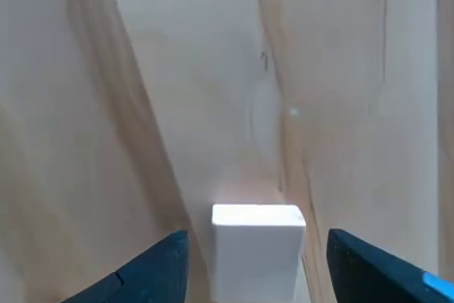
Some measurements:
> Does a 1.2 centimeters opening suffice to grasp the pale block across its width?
No.
